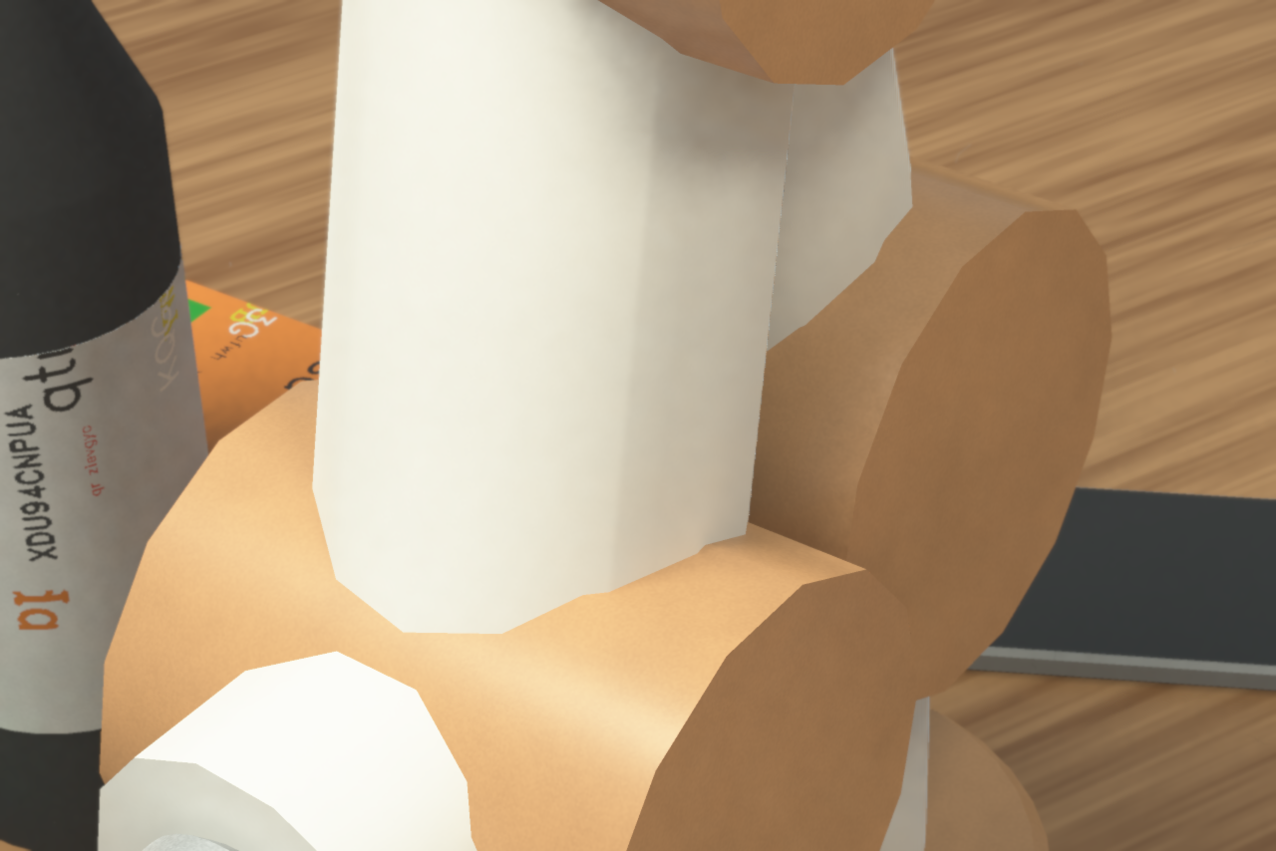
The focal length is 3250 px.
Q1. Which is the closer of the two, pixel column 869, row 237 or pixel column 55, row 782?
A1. Pixel column 869, row 237.

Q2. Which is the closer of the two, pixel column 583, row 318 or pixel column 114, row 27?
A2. Pixel column 583, row 318.

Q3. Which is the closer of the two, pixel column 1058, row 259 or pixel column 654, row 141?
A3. Pixel column 654, row 141.

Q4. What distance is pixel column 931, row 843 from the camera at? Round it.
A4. 76 cm.

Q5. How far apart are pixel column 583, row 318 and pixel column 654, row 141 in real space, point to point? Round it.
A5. 3 cm.

